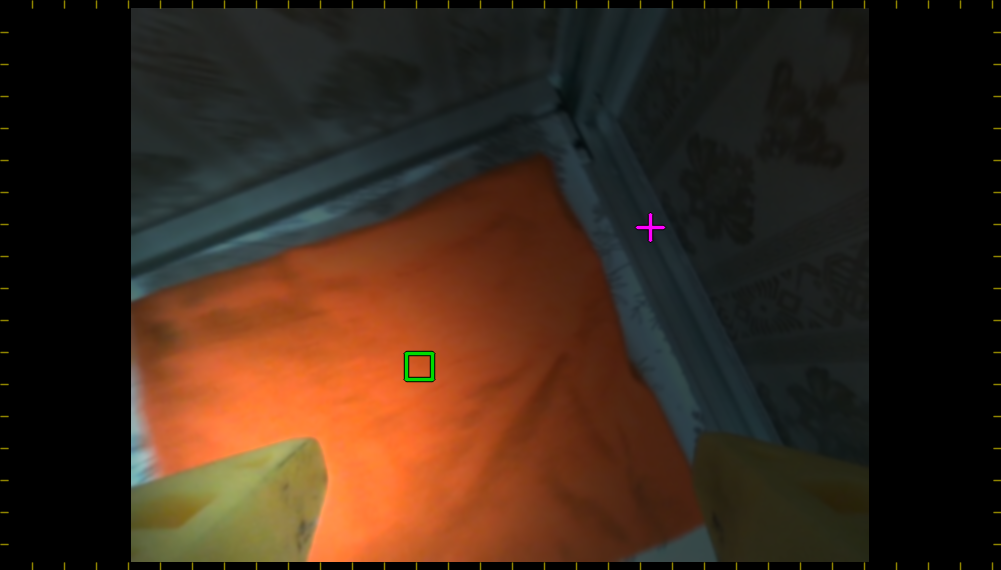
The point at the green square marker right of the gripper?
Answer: no
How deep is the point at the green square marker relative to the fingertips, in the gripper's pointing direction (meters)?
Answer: 0.129
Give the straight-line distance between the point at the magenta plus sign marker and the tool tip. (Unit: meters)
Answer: 0.254
